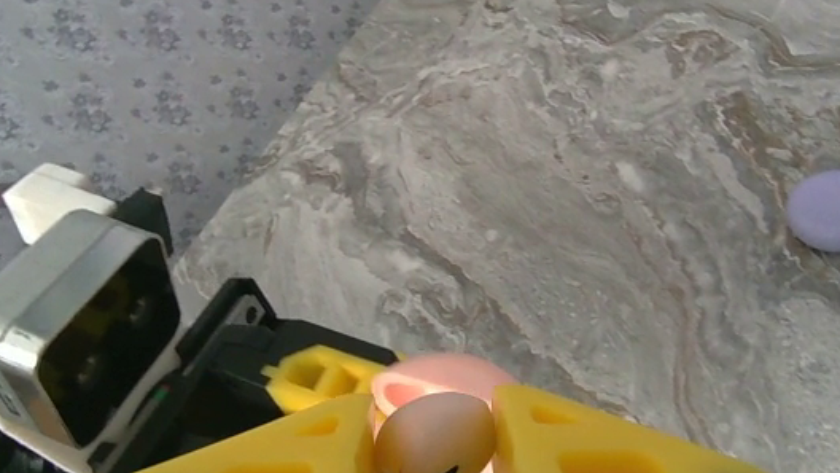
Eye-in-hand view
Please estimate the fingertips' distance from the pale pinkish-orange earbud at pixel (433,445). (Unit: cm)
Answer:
0.9 cm
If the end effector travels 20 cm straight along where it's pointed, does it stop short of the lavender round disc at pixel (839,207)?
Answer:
yes
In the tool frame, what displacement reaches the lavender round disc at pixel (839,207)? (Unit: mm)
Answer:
right: 232 mm, down: 89 mm and forward: 238 mm
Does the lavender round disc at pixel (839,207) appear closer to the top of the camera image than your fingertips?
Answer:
yes
